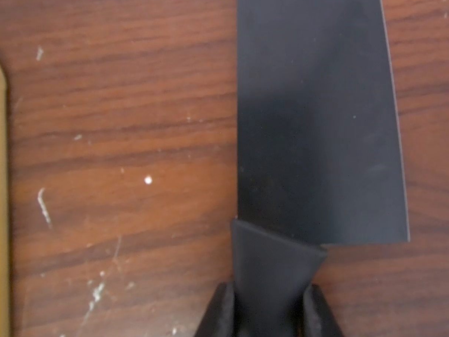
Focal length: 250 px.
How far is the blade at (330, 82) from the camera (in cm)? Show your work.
Actual size ≈ 6.7 cm
Edges: (237, 84), (392, 82)
Size in the image = √((392 - 237)² + (84 - 82)²) = 155 px
Depth = focal length × actual size / size in the image = 250 × 6.7 / 155 = 10.8 cm
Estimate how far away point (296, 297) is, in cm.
7.7
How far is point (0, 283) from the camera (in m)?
0.098
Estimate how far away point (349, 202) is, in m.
0.100
